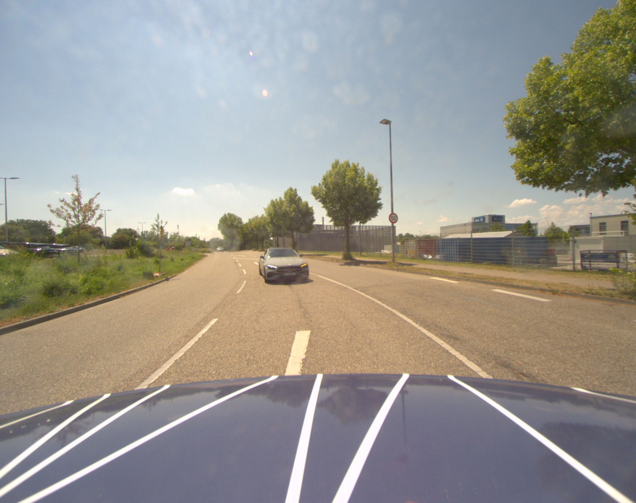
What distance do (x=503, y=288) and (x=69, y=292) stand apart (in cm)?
1346

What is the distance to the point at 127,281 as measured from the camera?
11.1 m

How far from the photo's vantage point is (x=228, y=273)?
15803 mm

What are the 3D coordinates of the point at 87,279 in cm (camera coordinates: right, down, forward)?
(-805, 97, 897)

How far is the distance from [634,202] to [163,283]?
1624 cm

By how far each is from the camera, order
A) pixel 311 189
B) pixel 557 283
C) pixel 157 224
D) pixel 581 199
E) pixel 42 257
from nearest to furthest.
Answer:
pixel 581 199 < pixel 557 283 < pixel 42 257 < pixel 311 189 < pixel 157 224

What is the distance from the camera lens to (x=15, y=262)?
38.2 feet

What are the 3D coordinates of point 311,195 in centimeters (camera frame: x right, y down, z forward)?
(-51, -441, 1986)

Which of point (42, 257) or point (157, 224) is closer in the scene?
point (42, 257)

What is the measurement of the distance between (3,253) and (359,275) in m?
17.9

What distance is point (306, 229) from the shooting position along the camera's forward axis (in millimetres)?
33319

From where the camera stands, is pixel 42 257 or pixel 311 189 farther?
pixel 311 189

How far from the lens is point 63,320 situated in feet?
20.8

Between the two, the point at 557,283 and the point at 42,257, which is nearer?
the point at 557,283

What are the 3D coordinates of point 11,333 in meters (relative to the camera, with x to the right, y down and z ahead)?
(-6.16, 1.65, 5.20)

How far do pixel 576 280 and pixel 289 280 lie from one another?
10984 mm

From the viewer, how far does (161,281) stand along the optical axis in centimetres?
1224

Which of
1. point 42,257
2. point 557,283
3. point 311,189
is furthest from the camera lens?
point 311,189

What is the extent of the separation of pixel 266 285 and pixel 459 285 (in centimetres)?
731

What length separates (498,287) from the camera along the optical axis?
7.94 meters

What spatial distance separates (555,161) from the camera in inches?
274

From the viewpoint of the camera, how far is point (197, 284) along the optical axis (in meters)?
11.8

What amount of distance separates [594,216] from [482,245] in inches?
2292
